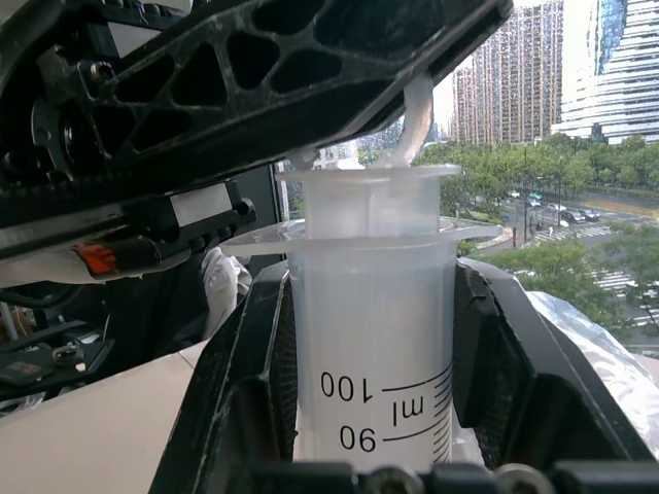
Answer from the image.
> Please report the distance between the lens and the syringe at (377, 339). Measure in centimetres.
8 centimetres.
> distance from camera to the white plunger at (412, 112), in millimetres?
75 millimetres.
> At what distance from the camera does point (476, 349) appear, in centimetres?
7 centimetres.
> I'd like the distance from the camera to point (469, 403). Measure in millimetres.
77 millimetres.
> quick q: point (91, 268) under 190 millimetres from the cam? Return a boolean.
True
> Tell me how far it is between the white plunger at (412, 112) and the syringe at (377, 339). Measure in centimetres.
4 centimetres.
